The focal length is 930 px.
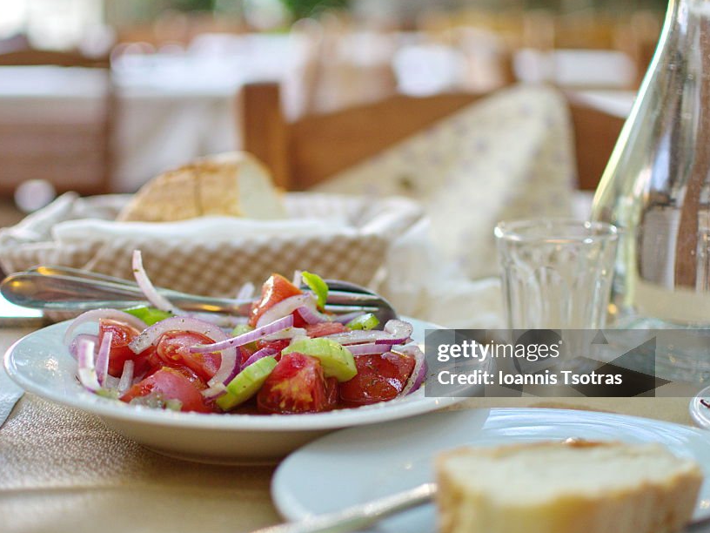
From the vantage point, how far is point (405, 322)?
65 cm

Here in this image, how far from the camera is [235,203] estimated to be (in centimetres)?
102

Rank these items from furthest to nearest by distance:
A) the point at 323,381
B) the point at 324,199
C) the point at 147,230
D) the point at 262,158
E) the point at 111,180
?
1. the point at 111,180
2. the point at 262,158
3. the point at 324,199
4. the point at 147,230
5. the point at 323,381

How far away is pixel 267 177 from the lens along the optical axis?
108cm

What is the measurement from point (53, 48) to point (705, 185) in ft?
7.52

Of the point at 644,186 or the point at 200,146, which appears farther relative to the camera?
the point at 200,146

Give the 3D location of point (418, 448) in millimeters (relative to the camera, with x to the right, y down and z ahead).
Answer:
(33, 96, 492)

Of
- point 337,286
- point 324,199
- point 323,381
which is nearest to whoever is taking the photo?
point 323,381

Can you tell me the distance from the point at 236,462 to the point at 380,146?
1.17 m

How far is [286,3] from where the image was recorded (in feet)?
29.7

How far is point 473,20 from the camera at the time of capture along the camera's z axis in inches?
202

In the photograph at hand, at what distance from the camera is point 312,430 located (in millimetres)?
477

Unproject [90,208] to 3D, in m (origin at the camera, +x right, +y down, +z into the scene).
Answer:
(-0.30, -0.06, 1.04)

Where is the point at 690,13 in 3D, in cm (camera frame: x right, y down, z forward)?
(26, -19, 71)

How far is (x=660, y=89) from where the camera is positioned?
733mm

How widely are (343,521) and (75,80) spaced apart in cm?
258

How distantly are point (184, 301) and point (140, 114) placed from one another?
2.06 m

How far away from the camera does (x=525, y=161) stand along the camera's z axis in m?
1.63

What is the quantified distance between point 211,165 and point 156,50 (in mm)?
4275

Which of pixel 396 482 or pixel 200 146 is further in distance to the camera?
pixel 200 146

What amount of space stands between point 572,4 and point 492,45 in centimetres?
575

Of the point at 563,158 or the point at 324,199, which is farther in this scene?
the point at 563,158

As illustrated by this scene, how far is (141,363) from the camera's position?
577 millimetres
